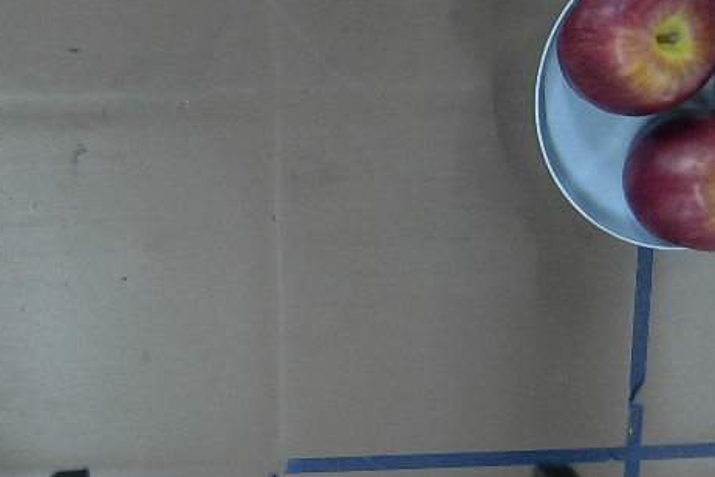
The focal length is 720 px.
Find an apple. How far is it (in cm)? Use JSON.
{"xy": [641, 34], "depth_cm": 36.8}
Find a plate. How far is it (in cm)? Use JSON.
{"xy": [585, 140], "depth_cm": 44.3}
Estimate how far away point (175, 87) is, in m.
0.437
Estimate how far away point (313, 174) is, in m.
0.448
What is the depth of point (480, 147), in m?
0.448
